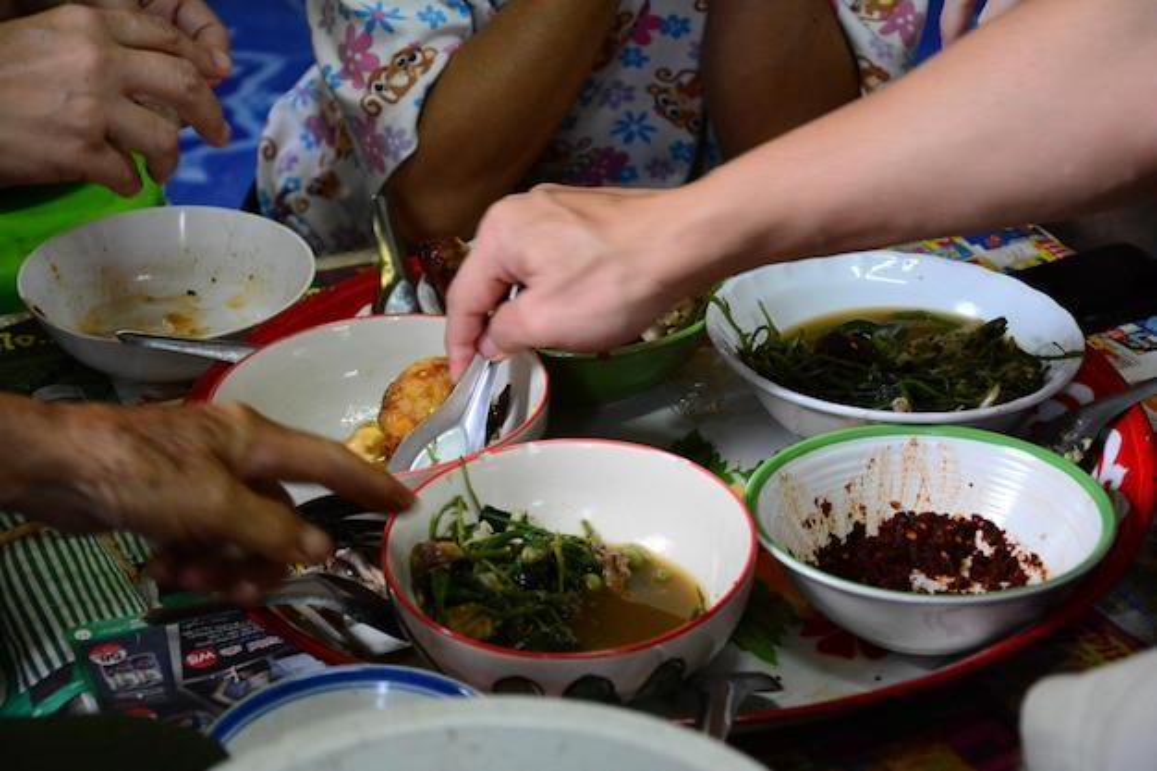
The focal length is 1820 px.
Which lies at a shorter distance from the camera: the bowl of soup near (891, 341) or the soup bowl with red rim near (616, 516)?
The closer one is the soup bowl with red rim.
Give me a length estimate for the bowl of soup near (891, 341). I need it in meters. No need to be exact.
Around 0.19 meters long.
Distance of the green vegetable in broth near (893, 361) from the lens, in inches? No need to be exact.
35 inches, roughly.
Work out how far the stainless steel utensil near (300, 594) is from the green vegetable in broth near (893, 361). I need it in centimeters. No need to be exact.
Roughly 34 centimeters in a straight line.
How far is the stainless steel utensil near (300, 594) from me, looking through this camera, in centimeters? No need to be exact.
Depth: 71 centimeters.
